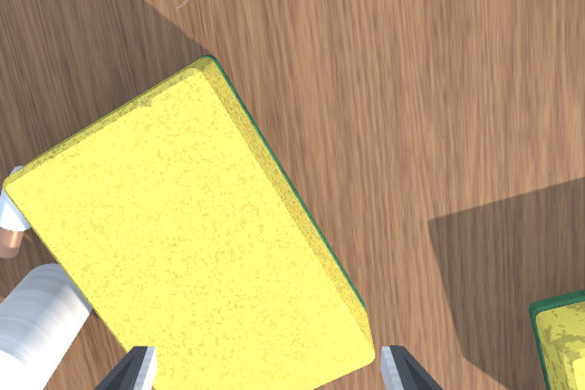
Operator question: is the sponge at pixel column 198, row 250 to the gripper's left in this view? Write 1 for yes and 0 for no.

1

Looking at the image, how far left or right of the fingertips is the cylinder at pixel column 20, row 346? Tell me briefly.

0.08 m left, more or less.

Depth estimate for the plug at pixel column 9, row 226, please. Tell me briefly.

Depth: 0.21 m.

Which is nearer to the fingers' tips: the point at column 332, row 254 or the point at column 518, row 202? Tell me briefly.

the point at column 332, row 254

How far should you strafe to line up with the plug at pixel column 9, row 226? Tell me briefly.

It's 0.09 m left.

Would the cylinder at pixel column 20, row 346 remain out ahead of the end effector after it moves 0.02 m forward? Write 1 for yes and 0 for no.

1

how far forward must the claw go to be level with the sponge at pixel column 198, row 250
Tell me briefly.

Around 0.05 m to go.

